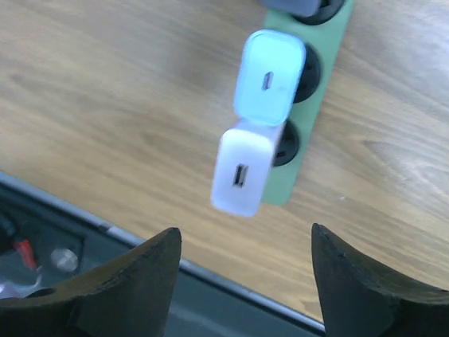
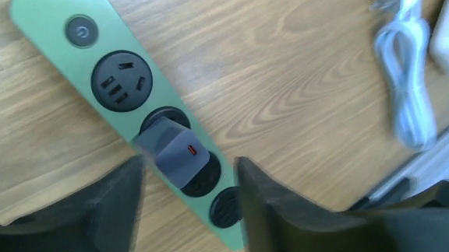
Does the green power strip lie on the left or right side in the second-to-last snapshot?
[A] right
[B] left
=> A
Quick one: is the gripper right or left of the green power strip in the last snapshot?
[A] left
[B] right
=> B
